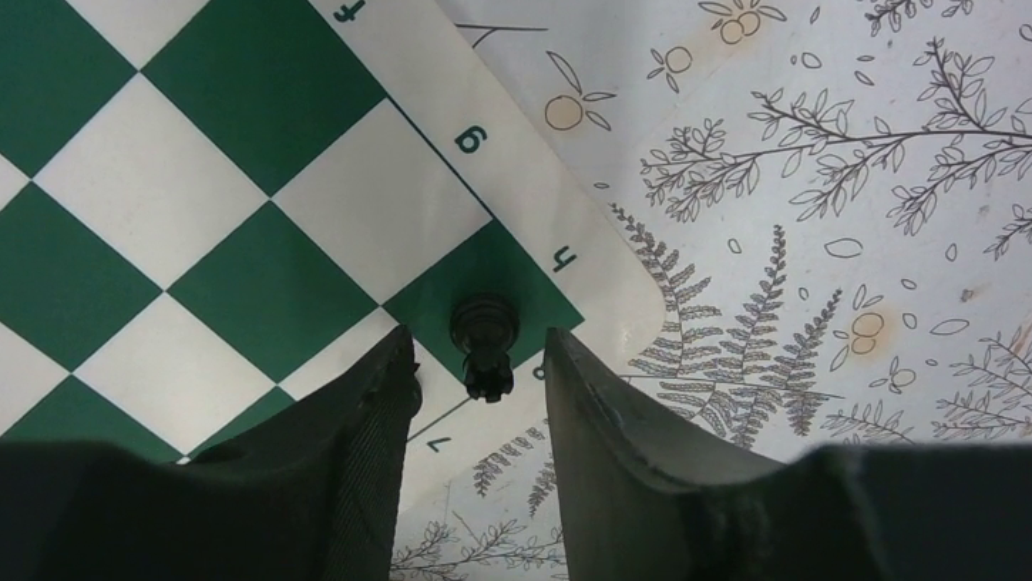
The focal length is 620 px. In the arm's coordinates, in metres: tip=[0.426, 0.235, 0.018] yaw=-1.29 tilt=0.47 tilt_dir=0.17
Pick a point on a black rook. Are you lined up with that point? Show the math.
Black rook: at (484, 323)
Going straight down, the gripper lands at: (480, 339)
Gap right in the picture ≈ 0.002 m
Gap up in the picture ≈ 0.003 m
Picture right, in the arm's axes = (cos(yaw), sin(yaw)) = (cos(-1.29), sin(-1.29)) = (0.277, -0.961)
Picture up, in the arm's axes = (-sin(yaw), cos(yaw)) = (0.961, 0.277)
Move = gap right · picture right + gap up · picture up = 0.002 · (0.277, -0.961) + 0.003 · (0.961, 0.277) = (0.003, -0.001) m
New position = tip + move = (0.426, 0.235) + (0.003, -0.001) = (0.429, 0.234) m
Length of the move = √(0.003² + (-0.001)²) = 0.003 m
Lined up (within 0.02 m)? 0.003 < 0.02, so yes
